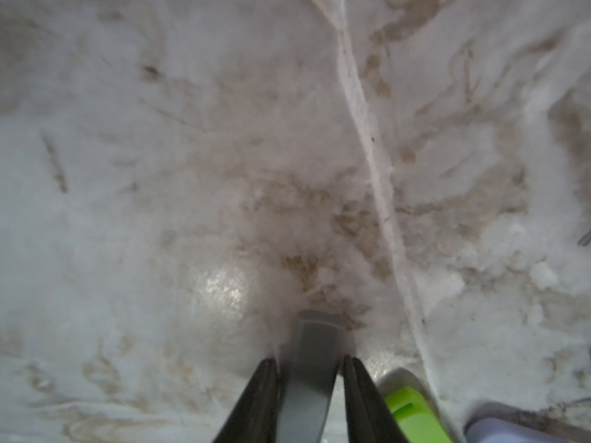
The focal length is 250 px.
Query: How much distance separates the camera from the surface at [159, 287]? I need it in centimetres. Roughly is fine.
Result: ~9 cm.
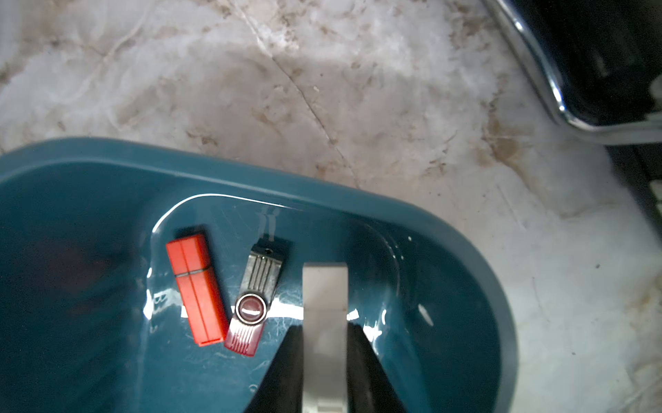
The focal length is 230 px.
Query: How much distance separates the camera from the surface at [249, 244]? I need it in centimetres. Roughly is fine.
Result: ~12 cm.
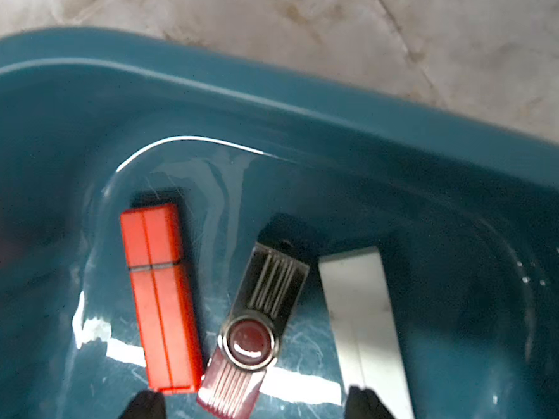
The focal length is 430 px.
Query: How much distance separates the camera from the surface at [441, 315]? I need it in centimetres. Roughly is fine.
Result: ~13 cm.
